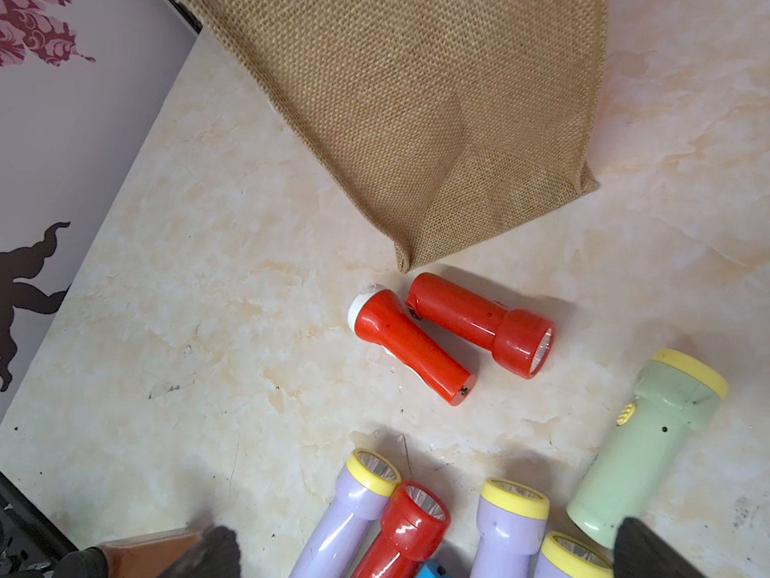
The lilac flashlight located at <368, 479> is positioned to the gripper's left.
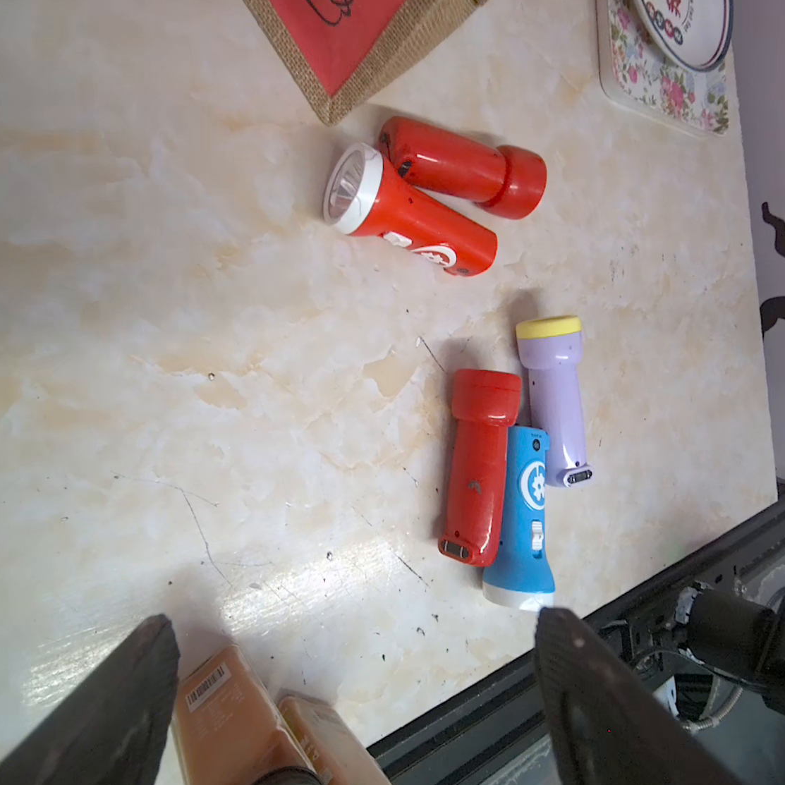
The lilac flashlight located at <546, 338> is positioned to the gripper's right.
